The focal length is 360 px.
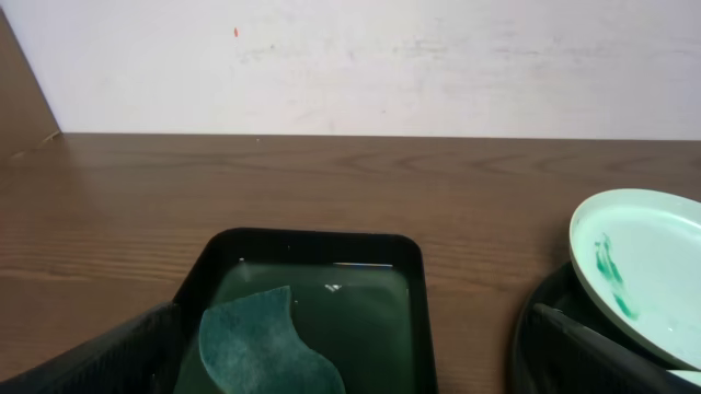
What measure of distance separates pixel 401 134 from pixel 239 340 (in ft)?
1.40

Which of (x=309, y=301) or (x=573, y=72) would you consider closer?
(x=309, y=301)

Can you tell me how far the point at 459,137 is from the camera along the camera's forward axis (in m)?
0.60

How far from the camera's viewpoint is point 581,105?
566mm

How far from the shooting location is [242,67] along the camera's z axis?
548 mm

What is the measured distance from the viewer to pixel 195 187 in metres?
0.47

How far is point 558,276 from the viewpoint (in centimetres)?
31.4

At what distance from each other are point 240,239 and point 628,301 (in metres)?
0.33

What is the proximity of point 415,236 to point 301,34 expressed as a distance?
1.123 feet

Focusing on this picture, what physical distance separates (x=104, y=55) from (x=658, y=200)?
75.1 centimetres

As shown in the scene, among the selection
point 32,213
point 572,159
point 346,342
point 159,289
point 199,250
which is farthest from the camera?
point 572,159

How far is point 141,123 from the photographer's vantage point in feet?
2.00

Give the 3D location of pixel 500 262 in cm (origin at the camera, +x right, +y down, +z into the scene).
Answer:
(14.5, 6.3, 34.9)

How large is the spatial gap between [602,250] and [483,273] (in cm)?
10.5

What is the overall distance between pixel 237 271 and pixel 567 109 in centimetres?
55.6

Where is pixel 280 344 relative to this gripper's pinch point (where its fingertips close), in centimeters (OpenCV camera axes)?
(-5.4, 7.8, 17.6)

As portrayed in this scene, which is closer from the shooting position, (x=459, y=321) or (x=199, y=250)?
(x=459, y=321)

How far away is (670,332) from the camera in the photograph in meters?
0.27

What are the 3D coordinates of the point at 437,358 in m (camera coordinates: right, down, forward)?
(0.063, 0.119, 0.263)

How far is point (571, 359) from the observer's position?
0.07 m

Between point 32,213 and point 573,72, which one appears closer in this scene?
point 32,213

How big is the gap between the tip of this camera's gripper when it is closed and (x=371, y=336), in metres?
0.20

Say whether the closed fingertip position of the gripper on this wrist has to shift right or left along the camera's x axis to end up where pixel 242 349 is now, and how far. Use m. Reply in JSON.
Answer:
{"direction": "left", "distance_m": 0.082}

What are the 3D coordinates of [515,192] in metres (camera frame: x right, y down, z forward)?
(0.210, -0.008, 0.455)

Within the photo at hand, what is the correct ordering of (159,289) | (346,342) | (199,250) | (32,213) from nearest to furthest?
(346,342)
(159,289)
(199,250)
(32,213)

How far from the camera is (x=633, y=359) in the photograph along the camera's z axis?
0.214 ft

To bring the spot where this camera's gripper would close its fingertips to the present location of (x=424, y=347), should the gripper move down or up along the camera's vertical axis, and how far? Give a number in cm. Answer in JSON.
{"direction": "down", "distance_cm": 7.1}
